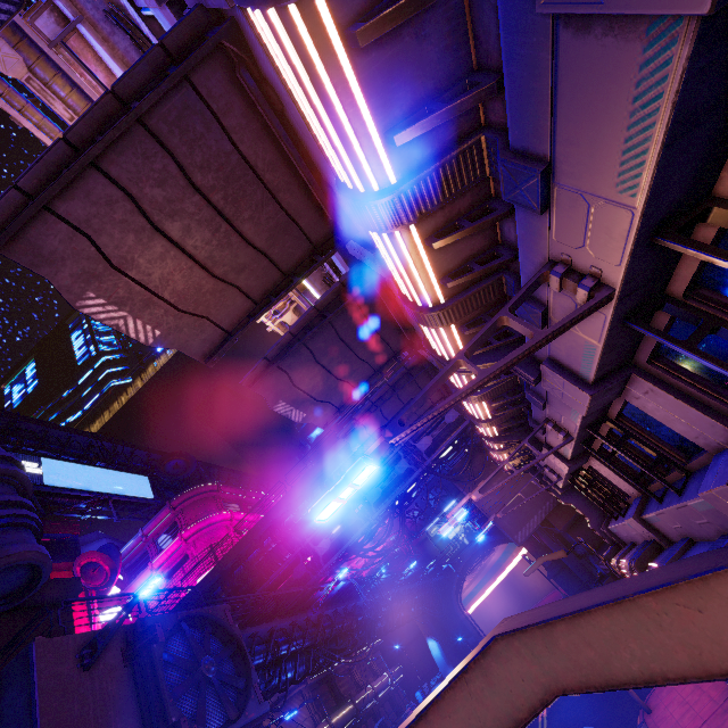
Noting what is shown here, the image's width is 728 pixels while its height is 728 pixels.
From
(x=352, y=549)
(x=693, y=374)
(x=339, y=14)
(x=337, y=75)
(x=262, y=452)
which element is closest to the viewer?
(x=339, y=14)

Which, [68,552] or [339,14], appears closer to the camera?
[339,14]

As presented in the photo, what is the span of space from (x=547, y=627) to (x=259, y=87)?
6.65 meters

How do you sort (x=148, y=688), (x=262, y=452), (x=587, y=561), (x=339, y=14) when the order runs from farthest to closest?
(x=262, y=452)
(x=587, y=561)
(x=148, y=688)
(x=339, y=14)

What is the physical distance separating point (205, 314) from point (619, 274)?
6.62 meters

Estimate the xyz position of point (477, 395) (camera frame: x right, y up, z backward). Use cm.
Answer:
(223, -62, -718)

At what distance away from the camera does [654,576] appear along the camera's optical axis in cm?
103

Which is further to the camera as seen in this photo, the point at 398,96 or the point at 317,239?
the point at 317,239

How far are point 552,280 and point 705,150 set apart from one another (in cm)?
135

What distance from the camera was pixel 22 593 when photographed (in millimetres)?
14055

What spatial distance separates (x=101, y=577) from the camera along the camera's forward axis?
34.9m

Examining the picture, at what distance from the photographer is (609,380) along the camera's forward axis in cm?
471

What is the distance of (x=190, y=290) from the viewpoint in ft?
21.8

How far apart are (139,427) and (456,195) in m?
88.9

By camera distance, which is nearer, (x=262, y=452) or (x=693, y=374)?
(x=693, y=374)

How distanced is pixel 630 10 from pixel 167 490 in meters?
60.5

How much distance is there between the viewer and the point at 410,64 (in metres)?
2.47

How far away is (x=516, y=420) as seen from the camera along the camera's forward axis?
954cm

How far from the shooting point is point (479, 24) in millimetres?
2352

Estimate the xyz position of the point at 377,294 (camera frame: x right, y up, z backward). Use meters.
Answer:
(0.34, 1.82, -9.47)

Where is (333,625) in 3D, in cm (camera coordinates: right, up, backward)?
(-199, -1721, -2400)

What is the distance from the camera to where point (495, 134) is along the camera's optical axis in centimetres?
287

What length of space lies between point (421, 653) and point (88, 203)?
6090 cm
